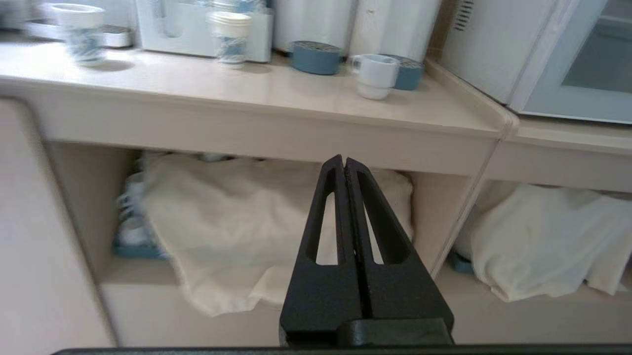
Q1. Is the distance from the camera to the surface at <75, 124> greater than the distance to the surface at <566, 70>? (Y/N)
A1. N

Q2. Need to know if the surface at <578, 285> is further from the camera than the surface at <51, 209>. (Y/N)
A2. Y

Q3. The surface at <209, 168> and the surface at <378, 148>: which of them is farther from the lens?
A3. the surface at <209, 168>

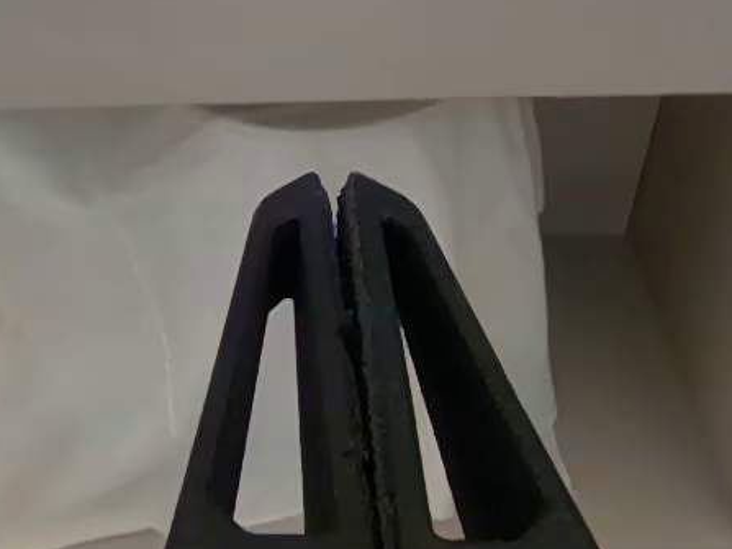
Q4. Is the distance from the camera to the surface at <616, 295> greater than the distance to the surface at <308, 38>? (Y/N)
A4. Y

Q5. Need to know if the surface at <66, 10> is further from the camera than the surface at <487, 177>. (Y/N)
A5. N

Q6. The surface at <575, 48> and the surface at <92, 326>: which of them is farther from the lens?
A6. the surface at <92, 326>

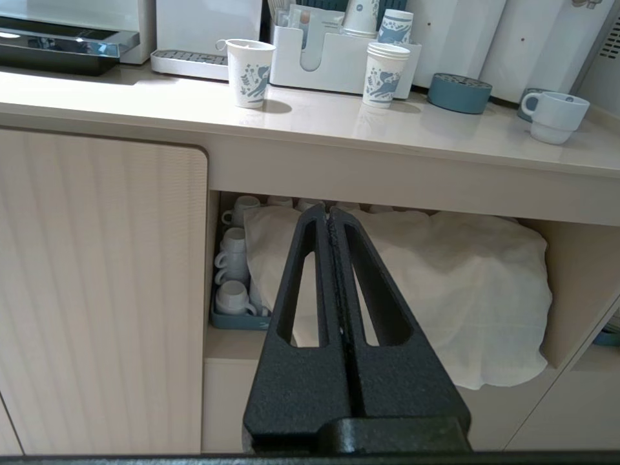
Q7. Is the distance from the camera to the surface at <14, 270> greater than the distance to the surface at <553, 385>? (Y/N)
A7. N

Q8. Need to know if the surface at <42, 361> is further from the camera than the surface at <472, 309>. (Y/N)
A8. N

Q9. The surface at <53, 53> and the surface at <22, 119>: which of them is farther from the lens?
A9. the surface at <53, 53>

